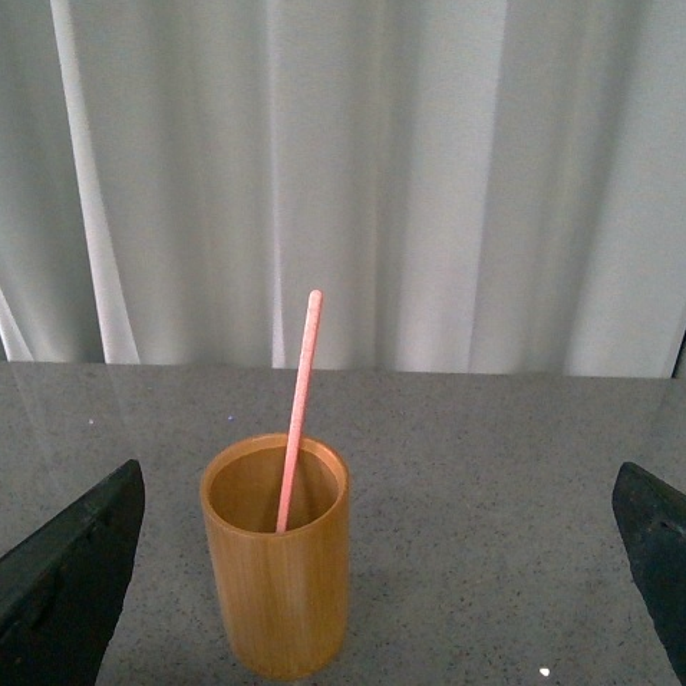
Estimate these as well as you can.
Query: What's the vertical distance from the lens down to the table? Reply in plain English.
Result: The camera is 34.8 centimetres above the table.
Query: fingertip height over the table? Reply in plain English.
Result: The fingertips are 27.9 centimetres off the table.
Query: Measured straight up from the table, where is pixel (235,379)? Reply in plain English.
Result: Pixel (235,379) is 0.0 centimetres above the table.
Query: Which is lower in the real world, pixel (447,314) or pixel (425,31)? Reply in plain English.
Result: The one that's lower is pixel (447,314).
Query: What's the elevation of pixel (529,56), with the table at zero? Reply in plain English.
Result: Measured up from the table, pixel (529,56) is at 32.7 centimetres.
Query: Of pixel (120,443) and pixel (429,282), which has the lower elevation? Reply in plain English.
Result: Of pixel (120,443) and pixel (429,282), pixel (120,443) is lower.
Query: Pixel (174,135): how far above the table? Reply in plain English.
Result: Relative to the table, the height of pixel (174,135) is 26.0 centimetres.
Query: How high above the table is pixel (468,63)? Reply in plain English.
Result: Relative to the table, the height of pixel (468,63) is 32.2 centimetres.
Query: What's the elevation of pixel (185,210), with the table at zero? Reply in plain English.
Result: Relative to the table, the height of pixel (185,210) is 18.5 centimetres.
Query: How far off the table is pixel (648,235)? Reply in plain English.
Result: Measured up from the table, pixel (648,235) is at 16.9 centimetres.
